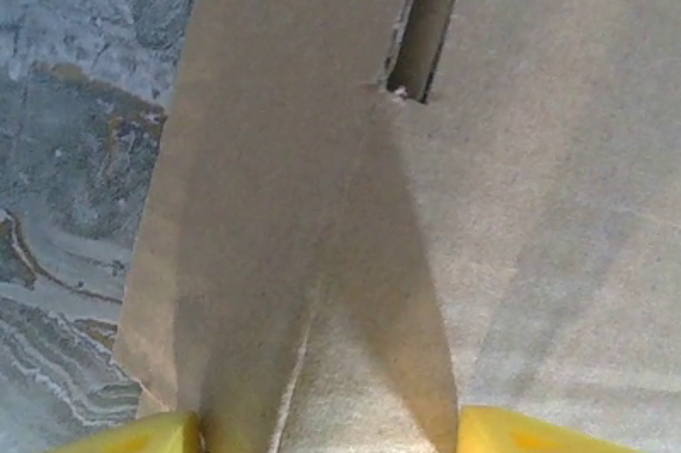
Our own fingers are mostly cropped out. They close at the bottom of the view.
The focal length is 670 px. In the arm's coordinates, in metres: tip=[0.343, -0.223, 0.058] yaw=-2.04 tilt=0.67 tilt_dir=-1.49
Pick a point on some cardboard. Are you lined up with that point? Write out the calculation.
Cardboard: pixel (593, 240)
Spot straight below the gripper: (325, 446)
Error right in the picture ≈ 0.048 m
Error up in the picture ≈ 0.024 m
Picture right, in the arm's axes = (cos(yaw), sin(yaw)) = (cos(-2.04), sin(-2.04)) = (-0.452, -0.892)
Picture up, in the arm's axes = (-sin(yaw), cos(yaw)) = (0.892, -0.452)
Move = error right · picture right + error up · picture up = 0.048 · (-0.452, -0.892) + 0.024 · (0.892, -0.452) = (0.000, -0.054) m
Target = tip + move = (0.343, -0.223) + (0.000, -0.054) = (0.343, -0.277) m
Distance to move = √(0.000² + (-0.054)²) = 0.054 m
Lined up (within 0.02 m)? 0.054 ≥ 0.02, so no
